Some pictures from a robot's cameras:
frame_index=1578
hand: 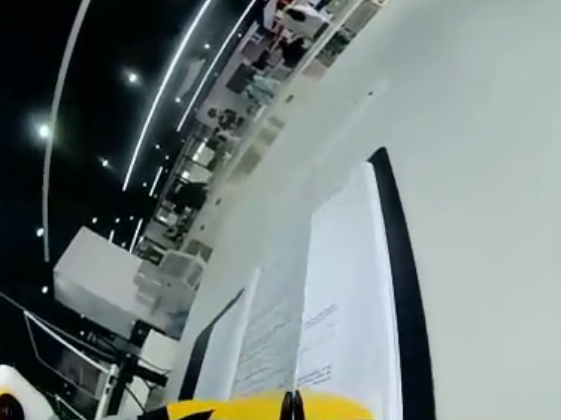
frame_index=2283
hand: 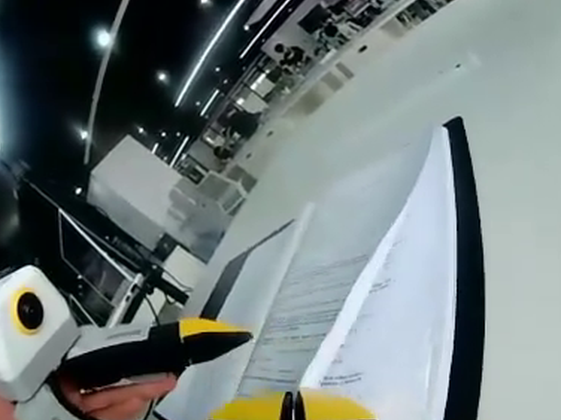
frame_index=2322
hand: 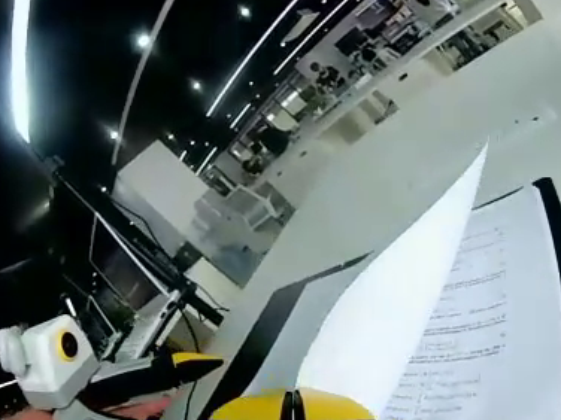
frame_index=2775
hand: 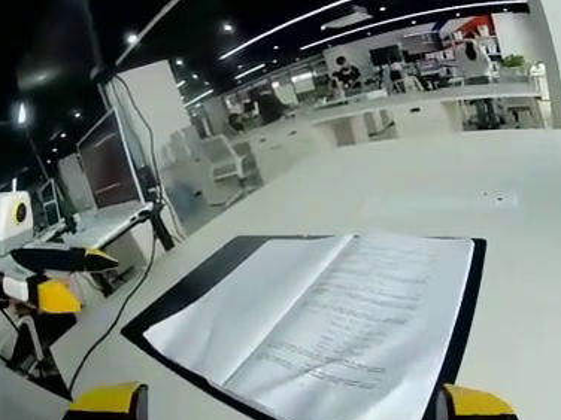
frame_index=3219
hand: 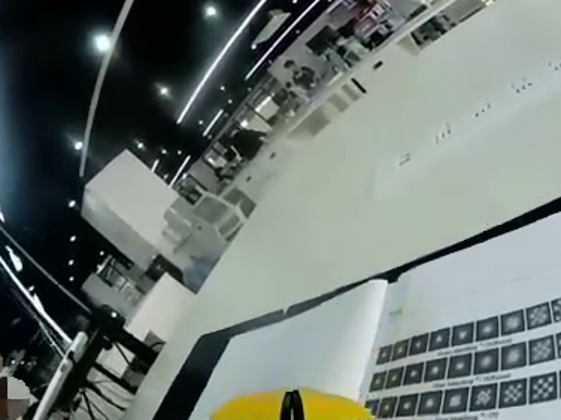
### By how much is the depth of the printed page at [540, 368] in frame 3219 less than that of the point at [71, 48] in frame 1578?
2.06 metres

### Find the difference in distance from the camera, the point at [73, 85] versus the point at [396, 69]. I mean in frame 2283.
about 2.31 metres

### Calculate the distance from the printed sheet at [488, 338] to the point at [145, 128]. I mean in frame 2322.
about 5.11 metres

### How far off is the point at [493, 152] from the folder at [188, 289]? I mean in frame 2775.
about 0.76 metres

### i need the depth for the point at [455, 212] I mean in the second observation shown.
about 0.18 metres

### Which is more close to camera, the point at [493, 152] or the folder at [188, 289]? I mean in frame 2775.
the folder at [188, 289]

